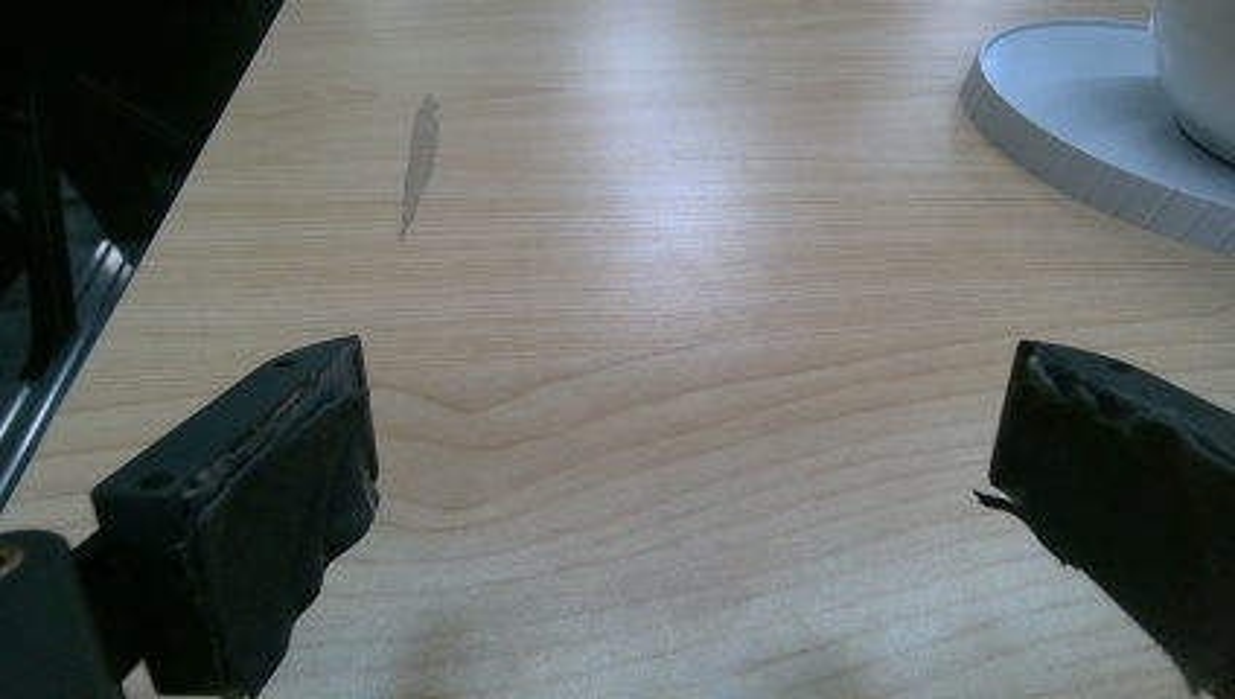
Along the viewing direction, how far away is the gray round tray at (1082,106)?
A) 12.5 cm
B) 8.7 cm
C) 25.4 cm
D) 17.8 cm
C
